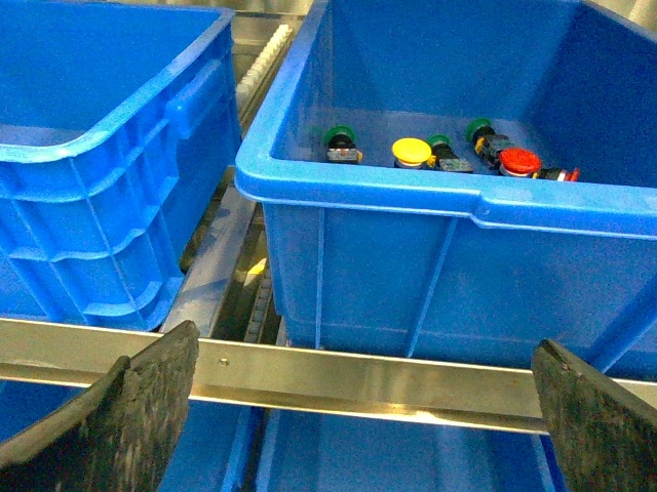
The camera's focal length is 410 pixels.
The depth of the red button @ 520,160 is 42 cm.
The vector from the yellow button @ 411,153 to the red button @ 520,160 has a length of 11 cm.
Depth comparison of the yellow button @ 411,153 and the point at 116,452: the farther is the yellow button @ 411,153.
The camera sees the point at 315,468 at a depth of 68 cm.
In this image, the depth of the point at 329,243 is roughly 22 cm.
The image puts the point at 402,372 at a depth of 28 cm.
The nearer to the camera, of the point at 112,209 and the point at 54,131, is the point at 112,209.
